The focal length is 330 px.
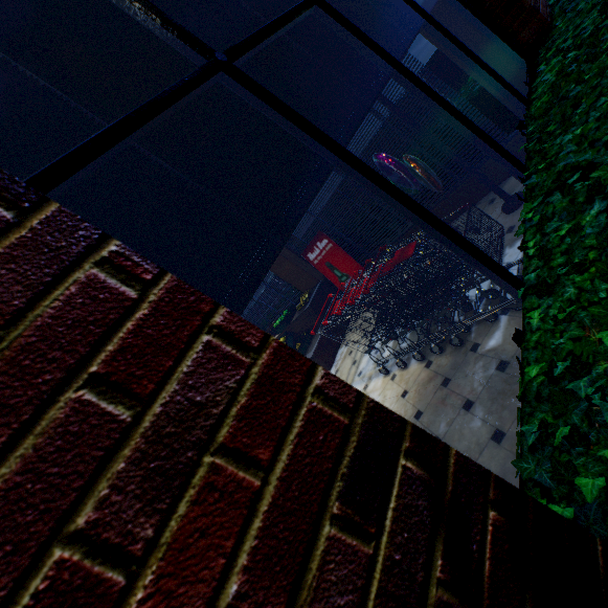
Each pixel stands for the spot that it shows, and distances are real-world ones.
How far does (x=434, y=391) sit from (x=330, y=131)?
2.66 meters

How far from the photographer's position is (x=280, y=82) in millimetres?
1992

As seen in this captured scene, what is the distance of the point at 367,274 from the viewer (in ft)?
13.2

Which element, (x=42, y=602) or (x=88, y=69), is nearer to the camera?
(x=42, y=602)

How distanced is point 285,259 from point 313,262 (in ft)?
3.24

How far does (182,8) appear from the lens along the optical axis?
189cm

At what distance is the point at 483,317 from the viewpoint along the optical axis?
3119 millimetres

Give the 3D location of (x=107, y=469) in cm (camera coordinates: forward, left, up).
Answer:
(45, 27, -23)

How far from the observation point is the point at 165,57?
1673 mm

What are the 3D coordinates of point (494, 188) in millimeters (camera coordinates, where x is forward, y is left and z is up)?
(4046, -2264, 1370)

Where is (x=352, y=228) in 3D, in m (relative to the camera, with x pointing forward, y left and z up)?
(6.63, -0.94, 1.48)

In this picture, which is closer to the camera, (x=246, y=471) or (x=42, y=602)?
(x=42, y=602)

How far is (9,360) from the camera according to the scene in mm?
459

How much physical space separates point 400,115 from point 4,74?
3.62 metres

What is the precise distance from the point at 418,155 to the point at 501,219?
68.8 inches

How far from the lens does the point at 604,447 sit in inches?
35.9

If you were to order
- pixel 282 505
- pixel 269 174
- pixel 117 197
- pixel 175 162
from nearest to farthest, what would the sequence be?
pixel 282 505
pixel 117 197
pixel 175 162
pixel 269 174

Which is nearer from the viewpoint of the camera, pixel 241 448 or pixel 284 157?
pixel 241 448

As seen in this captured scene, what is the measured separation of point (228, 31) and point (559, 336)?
2321 mm

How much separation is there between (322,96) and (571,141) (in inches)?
56.2

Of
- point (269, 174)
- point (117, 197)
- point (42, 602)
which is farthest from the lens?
point (269, 174)

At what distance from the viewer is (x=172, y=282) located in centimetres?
61

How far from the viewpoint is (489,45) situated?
3555mm
